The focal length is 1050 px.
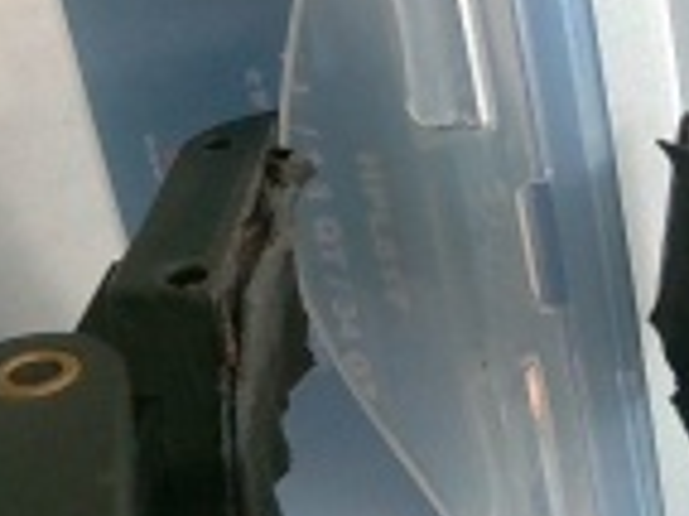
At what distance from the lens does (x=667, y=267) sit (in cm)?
9.7

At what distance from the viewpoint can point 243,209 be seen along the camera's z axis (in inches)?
3.44

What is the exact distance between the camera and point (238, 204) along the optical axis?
0.087 m

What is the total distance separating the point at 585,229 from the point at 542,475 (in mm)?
25

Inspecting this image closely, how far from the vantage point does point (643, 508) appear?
0.339 ft

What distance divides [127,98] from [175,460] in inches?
2.68

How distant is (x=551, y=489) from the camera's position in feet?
0.333

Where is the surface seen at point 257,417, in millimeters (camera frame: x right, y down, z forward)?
(-7, 12, 85)

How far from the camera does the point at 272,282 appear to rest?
0.290ft

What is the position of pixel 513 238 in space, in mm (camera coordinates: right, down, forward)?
(15, -2, 93)

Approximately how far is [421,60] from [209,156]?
2.2 cm

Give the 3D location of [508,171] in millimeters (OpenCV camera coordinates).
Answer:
(14, -8, 91)

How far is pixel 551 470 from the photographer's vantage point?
0.101 meters

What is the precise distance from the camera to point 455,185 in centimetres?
9.5

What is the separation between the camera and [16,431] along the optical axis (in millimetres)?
66
